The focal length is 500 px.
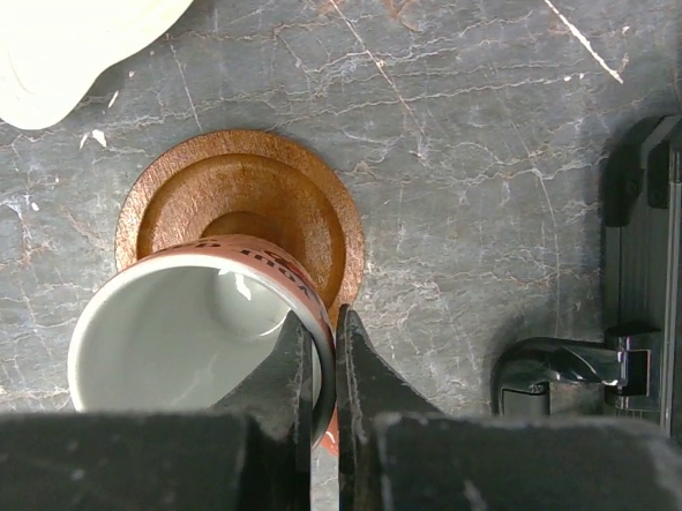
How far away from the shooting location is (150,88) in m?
0.214

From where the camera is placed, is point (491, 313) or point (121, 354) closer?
point (121, 354)

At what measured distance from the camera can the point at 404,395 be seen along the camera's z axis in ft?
0.278

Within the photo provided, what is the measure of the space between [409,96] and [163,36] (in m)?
0.109

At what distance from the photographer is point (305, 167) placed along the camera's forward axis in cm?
21.4

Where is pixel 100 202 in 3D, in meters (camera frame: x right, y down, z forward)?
(-0.107, -0.024, 0.220)

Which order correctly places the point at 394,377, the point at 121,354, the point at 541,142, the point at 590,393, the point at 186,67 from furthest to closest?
the point at 590,393
the point at 541,142
the point at 186,67
the point at 121,354
the point at 394,377

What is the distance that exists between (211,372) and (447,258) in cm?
12.9

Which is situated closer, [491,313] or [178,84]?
[178,84]

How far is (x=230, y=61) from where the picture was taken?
0.216 m

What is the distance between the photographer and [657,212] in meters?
0.204

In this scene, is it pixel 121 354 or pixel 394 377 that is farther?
pixel 121 354

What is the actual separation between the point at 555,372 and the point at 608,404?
0.026 m

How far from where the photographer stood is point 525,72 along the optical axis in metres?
0.232

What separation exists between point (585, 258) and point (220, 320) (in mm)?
184

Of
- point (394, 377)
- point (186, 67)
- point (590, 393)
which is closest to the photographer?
point (394, 377)

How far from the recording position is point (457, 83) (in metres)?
0.229

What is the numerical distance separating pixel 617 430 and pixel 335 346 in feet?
0.271

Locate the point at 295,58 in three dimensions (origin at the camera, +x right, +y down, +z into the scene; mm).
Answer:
(-20, -86, 219)

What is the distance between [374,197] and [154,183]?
0.320 ft

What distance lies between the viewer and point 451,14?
0.733 feet

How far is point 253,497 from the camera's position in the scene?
1.43 inches

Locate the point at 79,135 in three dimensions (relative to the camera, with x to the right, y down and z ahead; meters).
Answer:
(-0.113, -0.052, 0.214)
